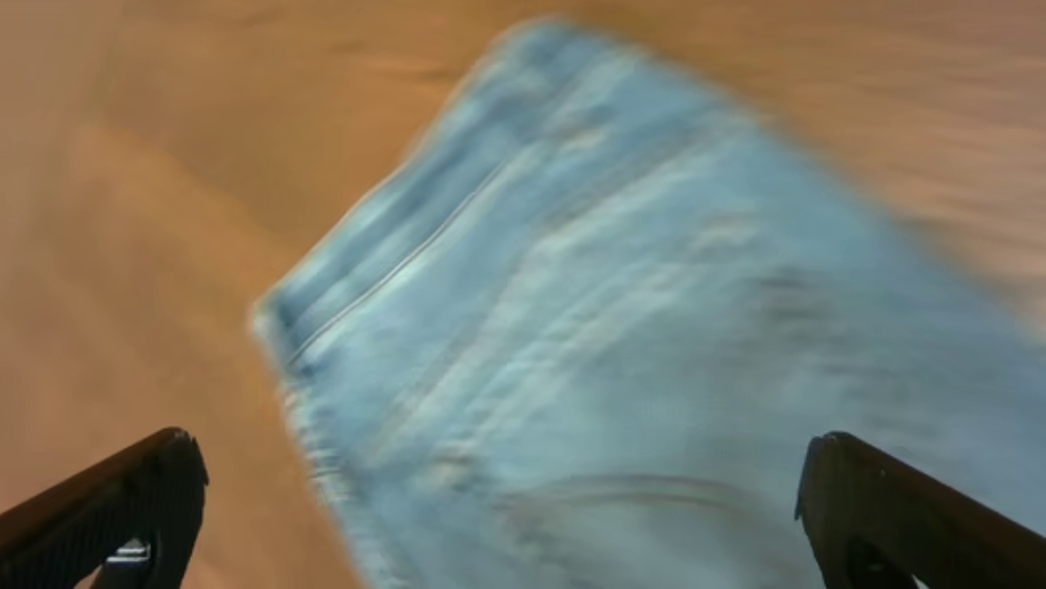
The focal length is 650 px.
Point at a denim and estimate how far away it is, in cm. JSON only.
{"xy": [611, 302], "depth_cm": 23.6}
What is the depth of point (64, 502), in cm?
6.9
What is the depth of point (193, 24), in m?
0.481
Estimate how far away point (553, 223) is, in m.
0.246
